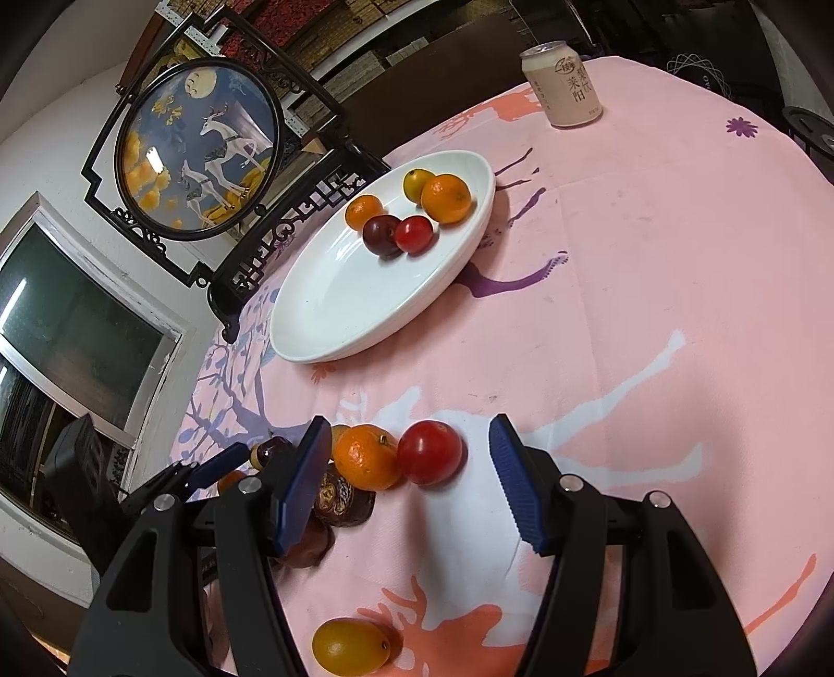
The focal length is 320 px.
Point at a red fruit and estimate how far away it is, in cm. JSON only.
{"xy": [430, 452], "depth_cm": 13.6}
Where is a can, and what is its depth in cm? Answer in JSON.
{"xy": [566, 86], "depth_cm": 20.7}
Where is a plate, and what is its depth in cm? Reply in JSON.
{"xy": [313, 334], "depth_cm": 29.3}
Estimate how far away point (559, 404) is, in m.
0.134
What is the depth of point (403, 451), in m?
0.144
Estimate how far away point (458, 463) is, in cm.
14.0
